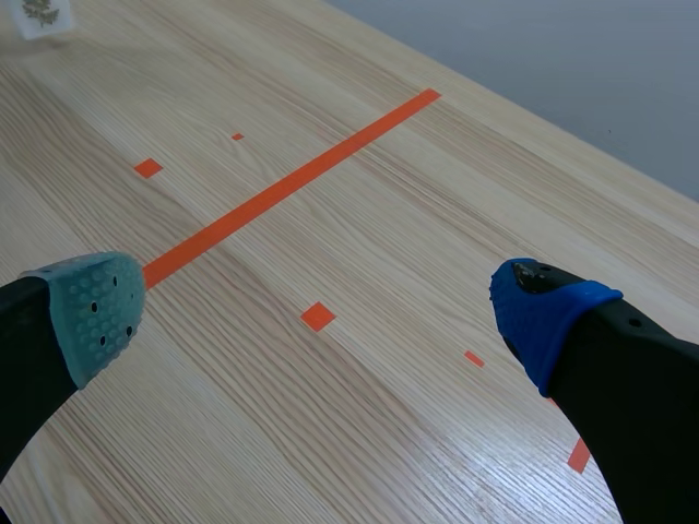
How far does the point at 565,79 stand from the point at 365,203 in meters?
0.453

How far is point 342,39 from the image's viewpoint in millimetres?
564

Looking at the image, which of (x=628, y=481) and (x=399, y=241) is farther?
(x=399, y=241)

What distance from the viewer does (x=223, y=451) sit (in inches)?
10.26

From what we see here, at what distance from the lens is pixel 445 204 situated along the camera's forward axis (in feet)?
1.345

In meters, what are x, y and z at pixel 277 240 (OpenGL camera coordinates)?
(-0.066, 0.016, -0.359)

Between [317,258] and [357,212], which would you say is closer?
[317,258]

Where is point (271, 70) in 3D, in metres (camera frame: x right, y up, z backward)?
(-0.101, 0.224, -0.503)

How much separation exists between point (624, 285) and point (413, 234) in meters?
0.195

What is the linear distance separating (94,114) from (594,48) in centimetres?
64.2

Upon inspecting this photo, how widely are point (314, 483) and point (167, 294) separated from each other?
170 millimetres

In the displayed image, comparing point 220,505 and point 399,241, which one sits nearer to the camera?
point 220,505

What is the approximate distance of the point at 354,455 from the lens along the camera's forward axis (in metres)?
0.269

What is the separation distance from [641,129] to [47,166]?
735mm

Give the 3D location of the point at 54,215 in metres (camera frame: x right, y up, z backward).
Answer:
(-0.247, 0.036, -0.345)

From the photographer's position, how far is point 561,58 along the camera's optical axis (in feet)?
2.069

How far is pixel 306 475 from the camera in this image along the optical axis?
25.9 centimetres

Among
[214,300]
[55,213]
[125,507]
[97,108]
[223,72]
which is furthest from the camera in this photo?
[223,72]

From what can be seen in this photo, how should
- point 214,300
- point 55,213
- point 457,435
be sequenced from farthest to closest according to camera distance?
point 55,213 > point 214,300 > point 457,435

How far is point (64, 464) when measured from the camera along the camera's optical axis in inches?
9.66

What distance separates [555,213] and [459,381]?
0.709 ft

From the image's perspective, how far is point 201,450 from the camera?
25.9cm

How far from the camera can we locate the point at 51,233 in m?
0.335
